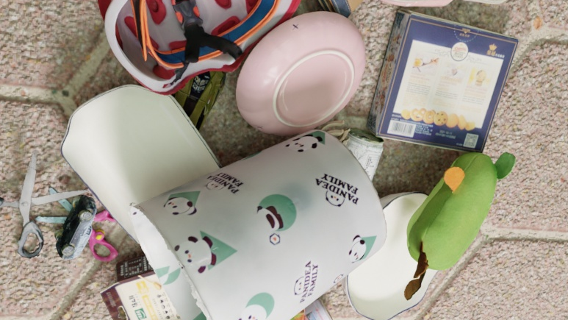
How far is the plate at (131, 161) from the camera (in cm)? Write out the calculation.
Opposite edges: (92, 98), (172, 189)
Physical span ≈ 16.1 cm
Span in pixels = √((172 - 92)² + (189 - 98)²) = 121 px
Focal length ≈ 670 px
Depth = focal length × physical span / span in pixels = 670 × 16.1 / 121 = 89.1 cm
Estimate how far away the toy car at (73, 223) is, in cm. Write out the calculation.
Opposite edges: (90, 196), (65, 259)
Physical span ≈ 9.0 cm
Span in pixels = √((90 - 65)² + (259 - 196)²) = 68 px
Depth = focal length × physical span / span in pixels = 670 × 9.0 / 68 = 88.7 cm
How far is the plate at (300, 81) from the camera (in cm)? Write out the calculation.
Opposite edges: (239, 73), (363, 73)
Physical span ≈ 16.3 cm
Span in pixels = 363 - 239 = 124 px
Depth = focal length × physical span / span in pixels = 670 × 16.3 / 124 = 88.1 cm
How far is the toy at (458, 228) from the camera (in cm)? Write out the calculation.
Opposite edges: (511, 154), (404, 297)
Physical span ≈ 25.6 cm
Span in pixels = √((511 - 404)² + (297 - 154)²) = 179 px
Depth = focal length × physical span / span in pixels = 670 × 25.6 / 179 = 95.8 cm
